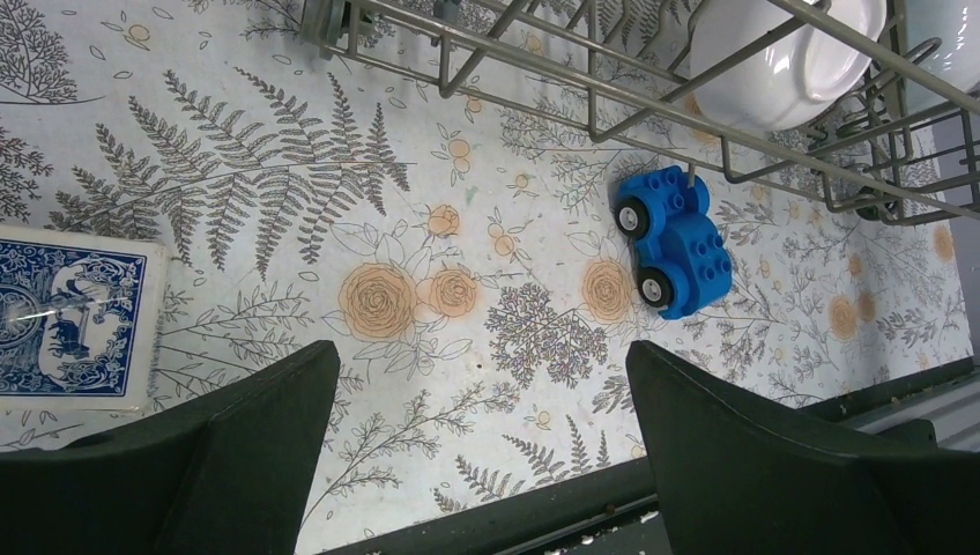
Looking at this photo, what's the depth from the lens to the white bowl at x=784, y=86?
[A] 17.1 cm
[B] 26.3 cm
B
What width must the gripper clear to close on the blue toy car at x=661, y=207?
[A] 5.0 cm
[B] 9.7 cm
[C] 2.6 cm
A
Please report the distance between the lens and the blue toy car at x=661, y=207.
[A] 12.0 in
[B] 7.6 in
A
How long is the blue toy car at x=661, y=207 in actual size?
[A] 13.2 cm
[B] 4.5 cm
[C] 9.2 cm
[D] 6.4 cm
C
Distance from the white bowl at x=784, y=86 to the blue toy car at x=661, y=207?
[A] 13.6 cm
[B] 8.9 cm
B
